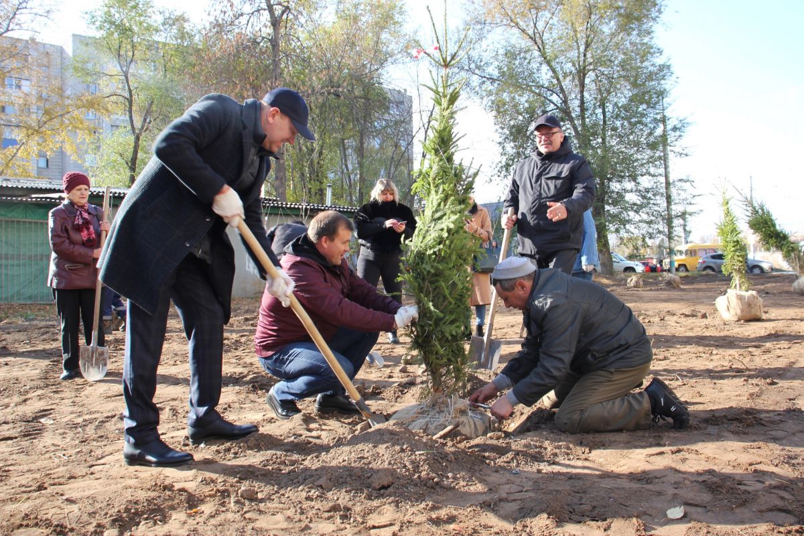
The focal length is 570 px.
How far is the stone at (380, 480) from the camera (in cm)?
272.1
